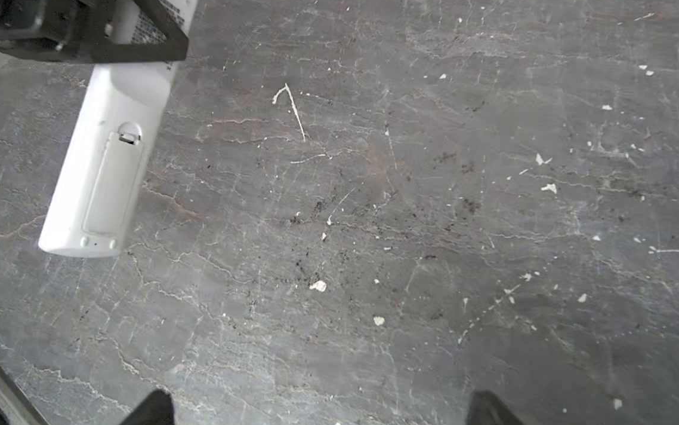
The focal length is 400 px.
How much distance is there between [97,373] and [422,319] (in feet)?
0.840

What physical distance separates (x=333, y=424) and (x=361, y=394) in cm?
2.6

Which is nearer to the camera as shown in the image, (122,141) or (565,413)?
(122,141)

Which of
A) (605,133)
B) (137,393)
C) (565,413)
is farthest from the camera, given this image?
(605,133)

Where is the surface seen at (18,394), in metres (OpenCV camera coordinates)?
(-0.260, 0.137, 0.325)

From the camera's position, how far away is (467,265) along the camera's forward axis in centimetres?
31.4

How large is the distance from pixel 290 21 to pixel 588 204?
33.2cm

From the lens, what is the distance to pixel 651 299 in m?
0.291

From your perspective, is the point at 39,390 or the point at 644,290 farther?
the point at 39,390

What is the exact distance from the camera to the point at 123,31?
0.232 m

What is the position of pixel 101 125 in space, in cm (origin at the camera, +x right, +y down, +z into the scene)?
(-14.5, -5.0, 23.4)

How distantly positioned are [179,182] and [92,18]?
0.193m

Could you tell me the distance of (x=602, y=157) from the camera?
0.331 m

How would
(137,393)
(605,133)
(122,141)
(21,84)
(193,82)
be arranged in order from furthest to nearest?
(21,84), (193,82), (605,133), (137,393), (122,141)

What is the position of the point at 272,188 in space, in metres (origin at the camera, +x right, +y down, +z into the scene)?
(-0.061, -0.021, 0.358)

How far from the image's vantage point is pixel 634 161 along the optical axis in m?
0.327

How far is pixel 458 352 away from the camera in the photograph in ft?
0.964

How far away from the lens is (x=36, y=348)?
13.13 inches

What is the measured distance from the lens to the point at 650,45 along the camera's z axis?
14.29 inches

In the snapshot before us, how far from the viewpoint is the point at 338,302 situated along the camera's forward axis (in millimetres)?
316

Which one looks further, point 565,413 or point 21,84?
point 21,84

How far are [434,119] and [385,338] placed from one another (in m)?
0.183

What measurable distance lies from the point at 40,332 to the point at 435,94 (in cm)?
39.8
